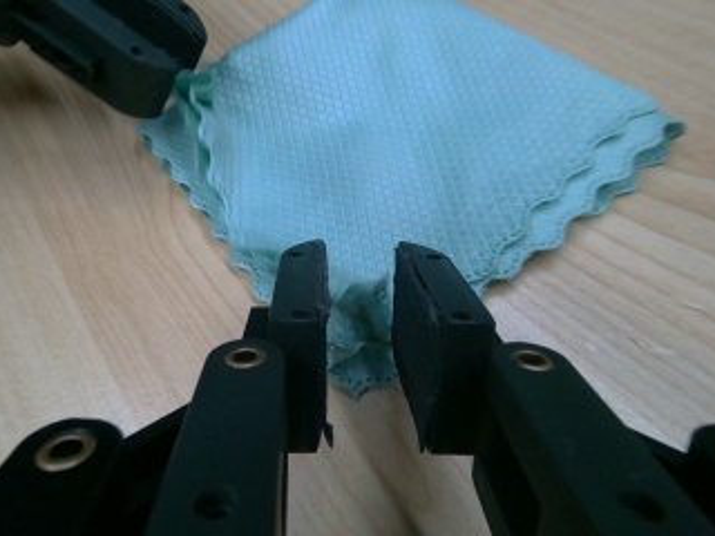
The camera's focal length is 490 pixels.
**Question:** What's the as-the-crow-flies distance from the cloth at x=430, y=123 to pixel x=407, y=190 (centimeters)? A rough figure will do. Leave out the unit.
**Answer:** 3

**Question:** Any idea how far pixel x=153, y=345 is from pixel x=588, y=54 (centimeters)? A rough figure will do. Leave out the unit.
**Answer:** 17

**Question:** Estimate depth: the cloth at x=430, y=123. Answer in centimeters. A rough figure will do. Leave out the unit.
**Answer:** 16

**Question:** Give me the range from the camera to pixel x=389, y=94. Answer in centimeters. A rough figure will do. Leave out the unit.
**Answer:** 17

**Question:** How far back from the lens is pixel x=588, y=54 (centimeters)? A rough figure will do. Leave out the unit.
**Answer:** 17

